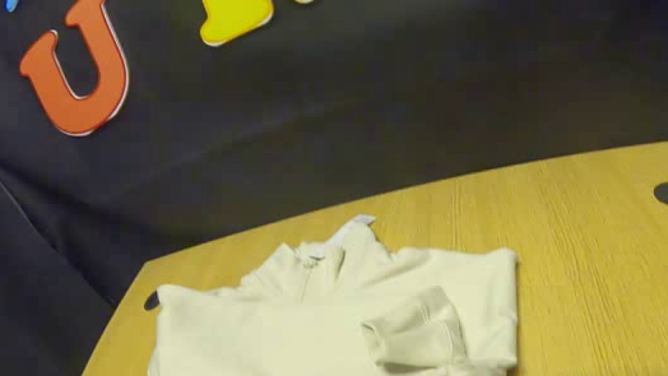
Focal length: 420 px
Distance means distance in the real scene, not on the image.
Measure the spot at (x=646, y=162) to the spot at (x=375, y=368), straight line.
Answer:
about 49.5 cm
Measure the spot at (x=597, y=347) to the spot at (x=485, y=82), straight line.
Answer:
about 40.0 cm
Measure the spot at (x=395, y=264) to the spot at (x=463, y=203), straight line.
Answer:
about 15.5 cm
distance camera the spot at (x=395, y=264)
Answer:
about 48.2 cm
